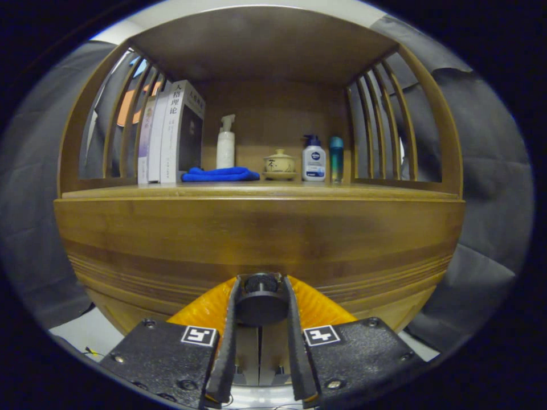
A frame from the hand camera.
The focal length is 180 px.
What's nearer the camera in this picture, the spray bottle at pixel x=225, y=142 or point x=134, y=165? Format: JSON
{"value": "point x=134, y=165"}
How far apart, point to point, are the dark round knob at pixel x=261, y=304 and the blue cloth at pixel x=220, y=174 (centimetres)? Round it. Format: JSON
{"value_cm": 30}
Which object, the blue cloth at pixel x=220, y=174 or point x=377, y=204, has more distance to the camera? Format: JSON
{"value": "blue cloth at pixel x=220, y=174"}
How far is the lidded cup at pixel x=280, y=163 from where the picture was taken (centimetres)? Round it. Format: JSON
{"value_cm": 41}
